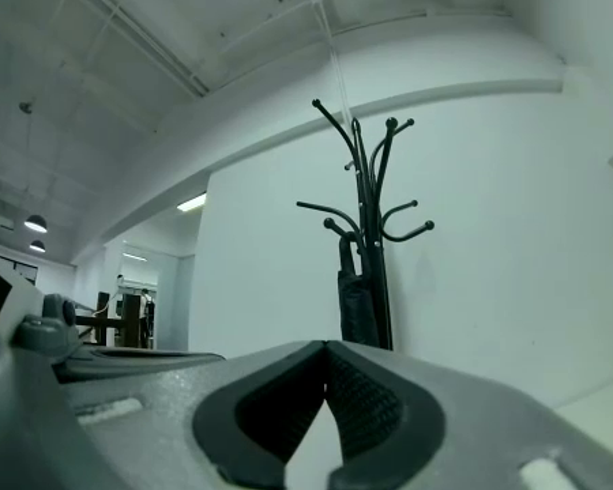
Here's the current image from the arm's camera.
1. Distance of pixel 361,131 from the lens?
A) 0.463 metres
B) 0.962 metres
B)
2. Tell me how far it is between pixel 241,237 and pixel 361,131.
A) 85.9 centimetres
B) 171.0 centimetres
A)
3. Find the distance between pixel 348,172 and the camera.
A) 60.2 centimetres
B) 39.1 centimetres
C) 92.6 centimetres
C)
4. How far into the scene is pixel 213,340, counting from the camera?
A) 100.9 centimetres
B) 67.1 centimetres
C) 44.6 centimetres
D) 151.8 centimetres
A)
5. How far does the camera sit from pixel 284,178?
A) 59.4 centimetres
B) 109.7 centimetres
B)
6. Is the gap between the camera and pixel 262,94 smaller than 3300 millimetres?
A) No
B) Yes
B)
